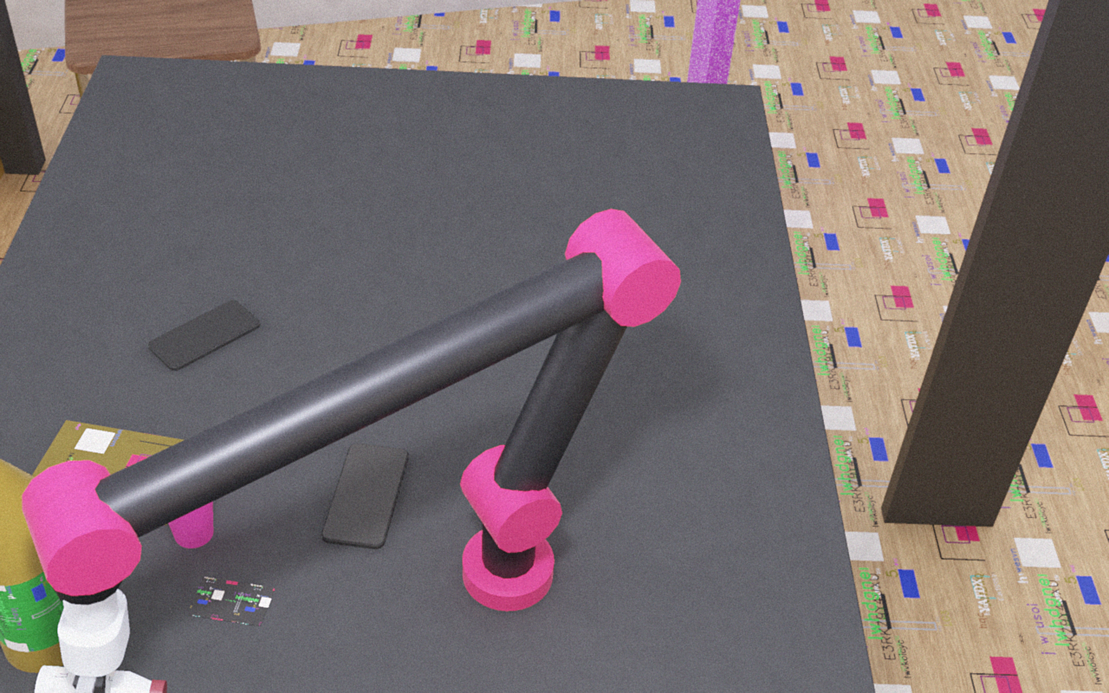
Camera distance of the card at x=231, y=601 (metres)? Number only.
1.54
Point x=296, y=421 or the phone at x=204, y=335: which one is nearer the camera?
point x=296, y=421
Is point x=285, y=563 in excess of 3m from the lens? Reply YES or NO.
NO
